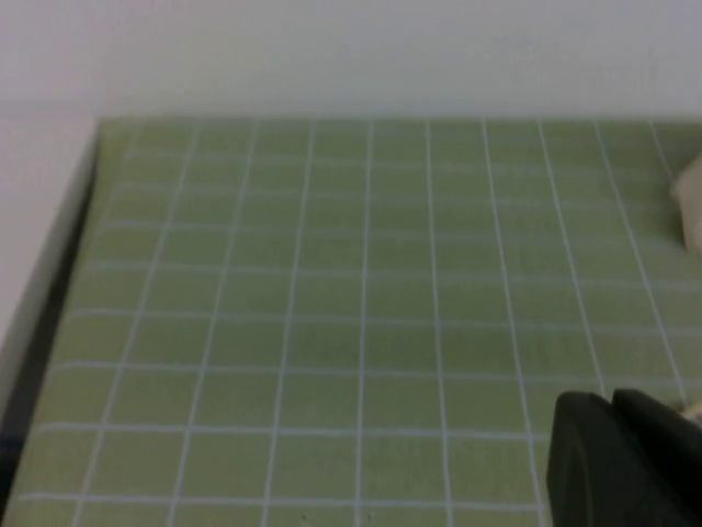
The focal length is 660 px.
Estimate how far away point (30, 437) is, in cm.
38.5
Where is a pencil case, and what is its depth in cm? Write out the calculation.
Position in the image: (691, 198)
Endpoints: (686, 167), (686, 247)
Span in the image = 247 - 167 = 80 px
Real span ≈ 5.9 cm
Distance = focal length * real span / span in the image = 660 * 5.9 / 80 = 48.7 cm
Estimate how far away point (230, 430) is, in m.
0.390
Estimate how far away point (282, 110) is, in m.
0.597
